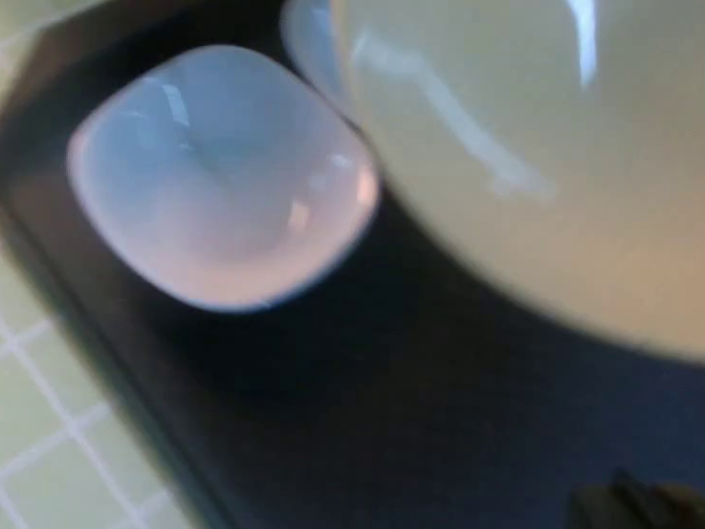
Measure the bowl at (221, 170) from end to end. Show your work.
Actual size ~ 13.5 cm
Opposite edges: (140, 77), (309, 285)
Apparent size = sqrt((309 - 140)**2 + (285 - 77)**2) = 268 px
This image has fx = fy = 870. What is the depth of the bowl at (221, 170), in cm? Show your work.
Depth = focal length * actual size / apparent size = 870 * 13.5 / 268 = 43.8 cm
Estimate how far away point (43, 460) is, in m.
0.381
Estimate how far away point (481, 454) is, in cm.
39.5
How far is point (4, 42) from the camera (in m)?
0.464
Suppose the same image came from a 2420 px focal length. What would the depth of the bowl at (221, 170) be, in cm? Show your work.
Depth = focal length * actual size / apparent size = 2420 * 13.5 / 268 = 121.9 cm
